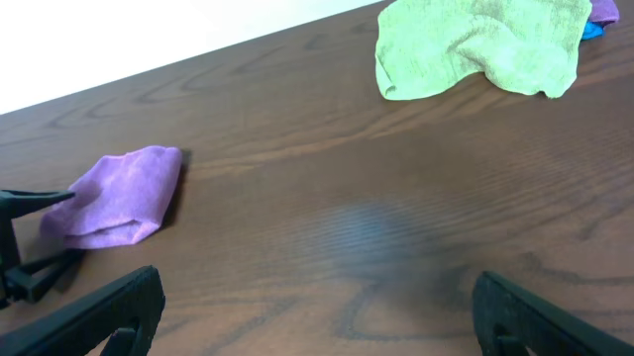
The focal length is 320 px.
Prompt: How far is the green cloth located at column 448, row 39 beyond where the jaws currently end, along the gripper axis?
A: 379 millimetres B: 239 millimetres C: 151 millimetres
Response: A

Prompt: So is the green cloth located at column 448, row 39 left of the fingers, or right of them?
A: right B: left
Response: A

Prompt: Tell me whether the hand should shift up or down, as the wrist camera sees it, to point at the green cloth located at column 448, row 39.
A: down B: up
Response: B

